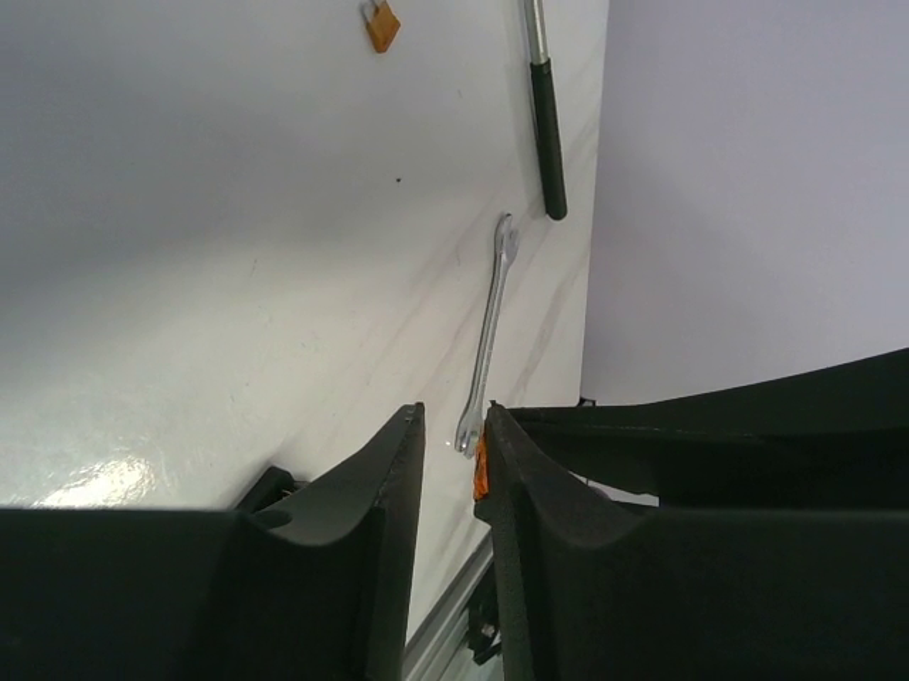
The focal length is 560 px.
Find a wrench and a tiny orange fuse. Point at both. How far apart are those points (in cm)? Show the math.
Wrench: at (506, 234), depth ≈ 39.7 cm
Tiny orange fuse: at (384, 24), depth ≈ 23.7 cm
Offset in the image plane ≈ 9.0 cm
Depth offset = 39.7 - 23.7 = 16.0 cm
Straight-line distance = sqrt(offset in the image plane^2 + depth offset^2) = sqrt(9.0^2 + 16.0^2) = 18.4 cm
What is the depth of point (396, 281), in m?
0.282
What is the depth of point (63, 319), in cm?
14.0
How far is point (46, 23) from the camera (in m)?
0.128
